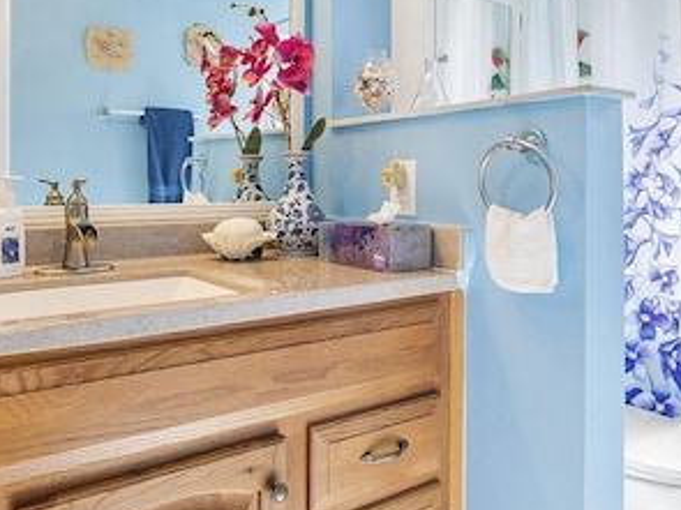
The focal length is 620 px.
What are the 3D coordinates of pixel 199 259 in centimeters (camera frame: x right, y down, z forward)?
(-35, 0, 149)

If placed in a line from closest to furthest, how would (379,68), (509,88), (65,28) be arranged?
1. (65,28)
2. (379,68)
3. (509,88)

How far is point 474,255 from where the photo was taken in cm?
134

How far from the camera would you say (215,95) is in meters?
1.55

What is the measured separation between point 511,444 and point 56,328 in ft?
3.12

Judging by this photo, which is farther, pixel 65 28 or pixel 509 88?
pixel 509 88

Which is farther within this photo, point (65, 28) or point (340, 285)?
point (65, 28)

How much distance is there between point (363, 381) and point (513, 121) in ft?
1.91

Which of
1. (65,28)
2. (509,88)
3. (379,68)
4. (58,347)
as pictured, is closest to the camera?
(58,347)

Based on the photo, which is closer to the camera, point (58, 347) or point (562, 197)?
point (58, 347)

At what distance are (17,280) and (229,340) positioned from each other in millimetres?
492

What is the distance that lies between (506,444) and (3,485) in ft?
3.14

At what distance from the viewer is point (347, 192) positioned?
5.48 feet

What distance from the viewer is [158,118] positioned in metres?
1.48

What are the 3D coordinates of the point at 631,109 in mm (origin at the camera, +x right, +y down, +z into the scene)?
(824, -429, 1825)

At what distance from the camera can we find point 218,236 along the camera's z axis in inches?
56.6

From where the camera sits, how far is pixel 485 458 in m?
1.41

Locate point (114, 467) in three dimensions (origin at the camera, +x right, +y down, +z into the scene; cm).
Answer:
(-32, 29, 89)

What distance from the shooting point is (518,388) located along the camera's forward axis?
1.33 m

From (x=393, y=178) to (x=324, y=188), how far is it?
0.32 metres

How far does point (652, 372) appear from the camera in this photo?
1.89 meters

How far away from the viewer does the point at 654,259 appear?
5.96ft

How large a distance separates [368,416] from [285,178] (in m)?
0.79
